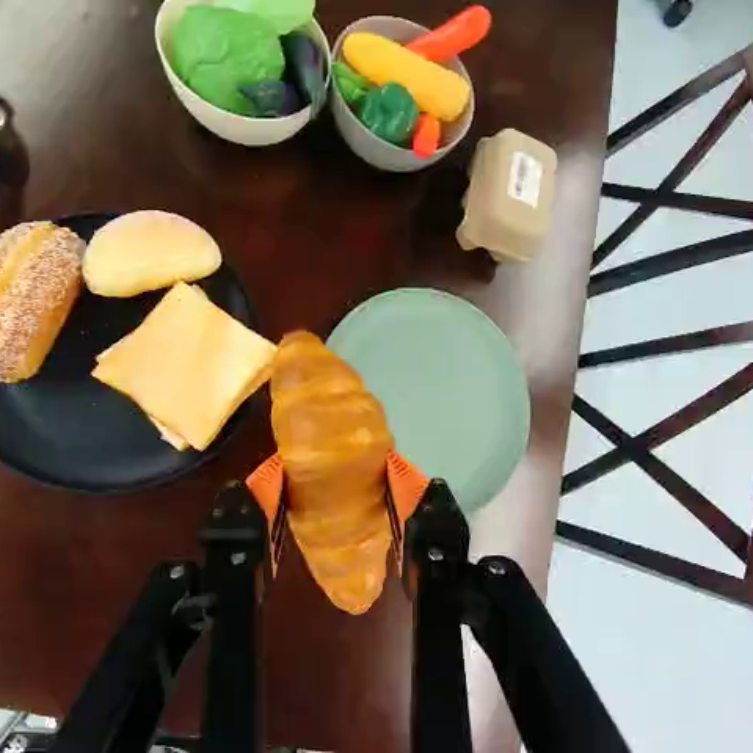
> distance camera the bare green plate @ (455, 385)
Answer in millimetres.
422 millimetres.
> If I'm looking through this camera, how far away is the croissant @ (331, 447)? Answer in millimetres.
163 millimetres.
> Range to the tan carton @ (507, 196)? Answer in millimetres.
405 millimetres.
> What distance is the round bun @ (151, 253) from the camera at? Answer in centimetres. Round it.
31 centimetres.
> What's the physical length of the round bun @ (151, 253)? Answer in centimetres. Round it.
10 centimetres.
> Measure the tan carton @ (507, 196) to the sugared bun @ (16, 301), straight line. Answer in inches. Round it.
18 inches.
